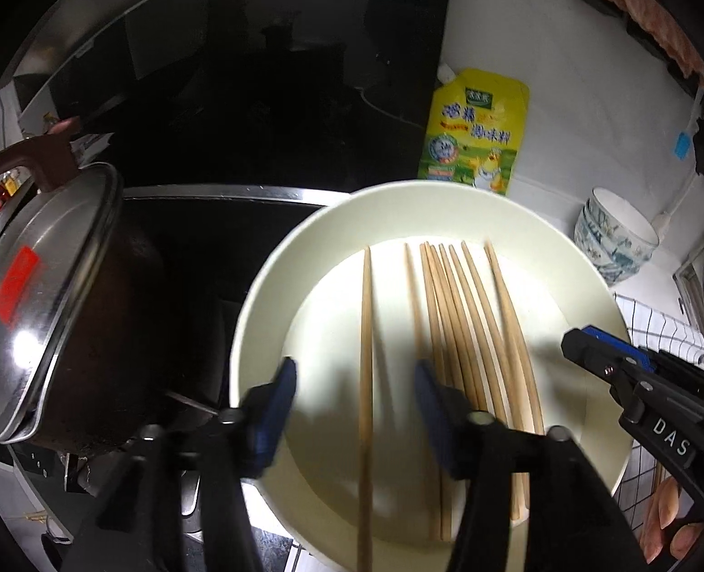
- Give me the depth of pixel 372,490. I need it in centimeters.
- 13.9 cm.
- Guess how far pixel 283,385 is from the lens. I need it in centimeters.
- 10.1 cm.
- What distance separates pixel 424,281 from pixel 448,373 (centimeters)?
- 7.8 cm.
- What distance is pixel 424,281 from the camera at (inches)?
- 8.9 in.
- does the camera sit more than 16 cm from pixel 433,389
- No.
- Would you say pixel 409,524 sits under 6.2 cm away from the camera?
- No.
